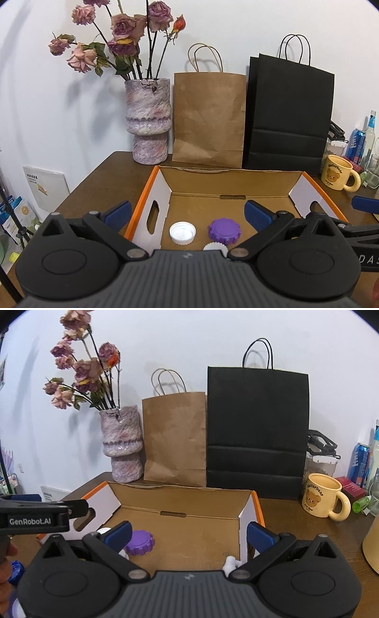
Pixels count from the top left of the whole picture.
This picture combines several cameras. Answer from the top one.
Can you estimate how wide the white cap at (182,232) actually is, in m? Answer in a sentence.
To grasp the white cap at (182,232), the gripper must open about 0.042 m.
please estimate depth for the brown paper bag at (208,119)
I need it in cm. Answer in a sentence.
The brown paper bag at (208,119) has a depth from the camera of 47.6 cm.
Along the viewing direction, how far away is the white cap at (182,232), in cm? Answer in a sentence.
The z-distance from the camera to the white cap at (182,232) is 25.9 cm.
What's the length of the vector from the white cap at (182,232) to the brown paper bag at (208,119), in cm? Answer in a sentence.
The segment joining the white cap at (182,232) and the brown paper bag at (208,119) has a length of 31.9 cm.
